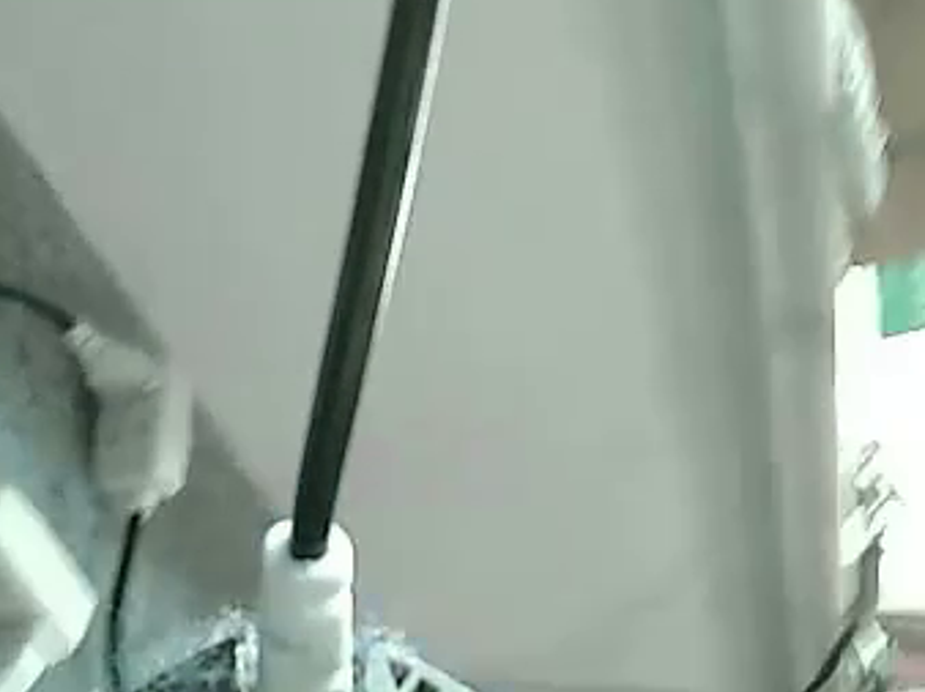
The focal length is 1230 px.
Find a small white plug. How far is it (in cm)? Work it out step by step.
Location: (140, 452)
Opposite edges: (124, 345), (157, 506)
Size in pixels = √((157 − 124)² + (506 − 345)²) = 164 px
Real size ≈ 5.9 cm
Distance from the camera = focal length × real size / size in pixels = 1230 × 5.9 / 164 = 44.2 cm
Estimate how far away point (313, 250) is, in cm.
47.1
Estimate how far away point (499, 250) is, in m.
0.471
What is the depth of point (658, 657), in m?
0.674
